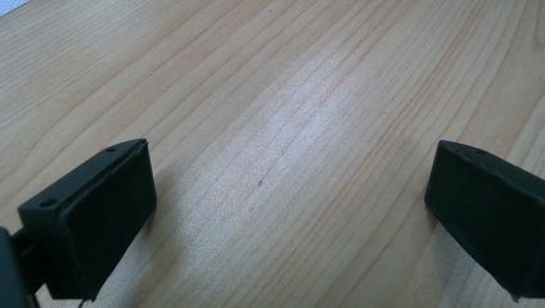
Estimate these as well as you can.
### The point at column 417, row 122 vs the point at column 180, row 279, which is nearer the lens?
The point at column 180, row 279, by the look of it.

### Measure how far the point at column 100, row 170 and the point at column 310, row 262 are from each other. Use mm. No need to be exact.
They're about 66 mm apart.

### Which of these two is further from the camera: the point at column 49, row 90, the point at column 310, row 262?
It's the point at column 49, row 90.

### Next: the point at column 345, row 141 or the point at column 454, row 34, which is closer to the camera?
The point at column 345, row 141 is the nearer one.

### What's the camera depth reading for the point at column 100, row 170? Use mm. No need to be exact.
It's 64 mm away.

